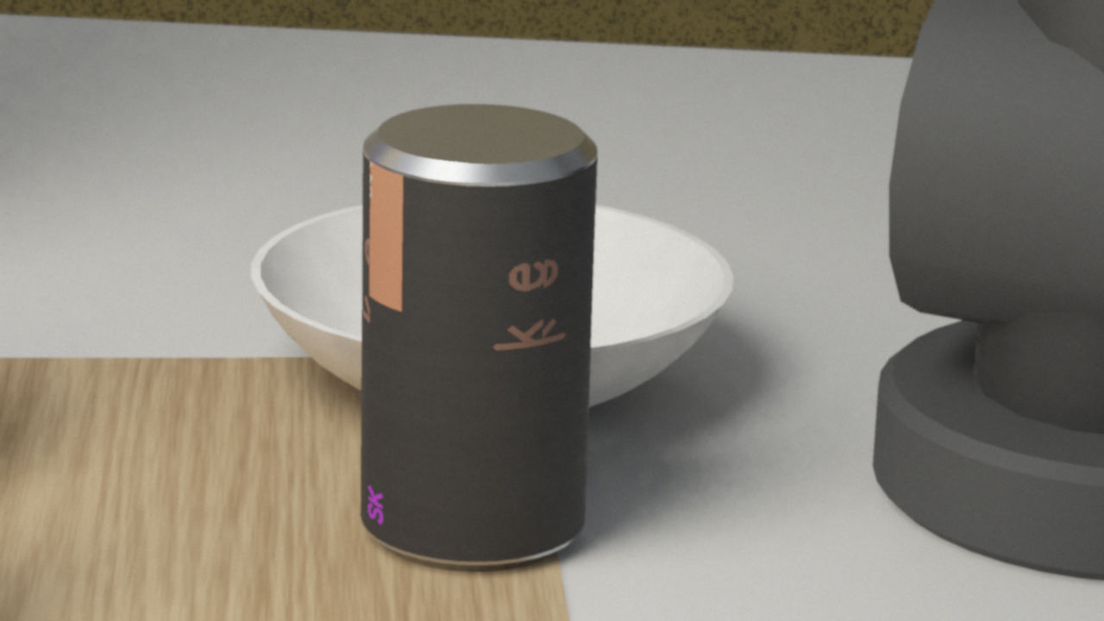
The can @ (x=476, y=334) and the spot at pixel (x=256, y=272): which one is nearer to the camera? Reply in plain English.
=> The can @ (x=476, y=334) is nearer.
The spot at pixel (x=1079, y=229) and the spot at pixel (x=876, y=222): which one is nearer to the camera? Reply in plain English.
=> The spot at pixel (x=1079, y=229) is nearer.
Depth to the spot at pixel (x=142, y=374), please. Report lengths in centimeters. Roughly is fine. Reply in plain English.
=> Estimated at 99 centimeters.
